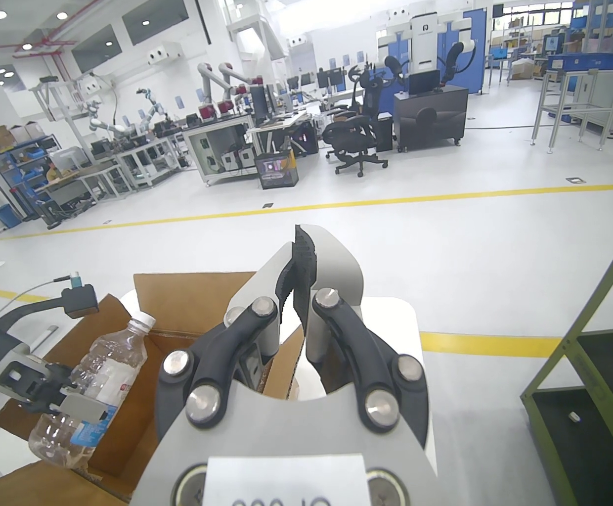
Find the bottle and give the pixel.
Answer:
(94, 381)

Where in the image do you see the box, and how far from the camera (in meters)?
(188, 294), 0.444 meters

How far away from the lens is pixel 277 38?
5330 mm

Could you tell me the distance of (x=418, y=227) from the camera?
71.31 inches

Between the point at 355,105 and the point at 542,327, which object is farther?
the point at 355,105

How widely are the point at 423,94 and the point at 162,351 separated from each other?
3.634 meters

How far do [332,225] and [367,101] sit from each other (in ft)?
5.288

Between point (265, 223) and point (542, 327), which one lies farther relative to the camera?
point (265, 223)

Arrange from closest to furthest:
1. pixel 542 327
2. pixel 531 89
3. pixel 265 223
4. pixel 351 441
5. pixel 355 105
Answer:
pixel 351 441 → pixel 542 327 → pixel 265 223 → pixel 355 105 → pixel 531 89

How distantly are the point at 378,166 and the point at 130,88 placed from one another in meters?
6.476

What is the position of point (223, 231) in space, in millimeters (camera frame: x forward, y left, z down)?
(2383, 856, -219)

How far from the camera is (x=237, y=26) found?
5060 mm

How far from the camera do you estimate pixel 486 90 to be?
5006mm

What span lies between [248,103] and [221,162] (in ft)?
3.069

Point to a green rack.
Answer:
(573,367)

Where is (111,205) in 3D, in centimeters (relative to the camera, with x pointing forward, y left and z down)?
(391.6, 343.0, -83.3)

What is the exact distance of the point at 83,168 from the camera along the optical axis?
392.1 cm

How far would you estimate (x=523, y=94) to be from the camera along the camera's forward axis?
4.342 metres

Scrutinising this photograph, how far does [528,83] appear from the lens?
4.914 metres

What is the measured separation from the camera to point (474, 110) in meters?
4.046
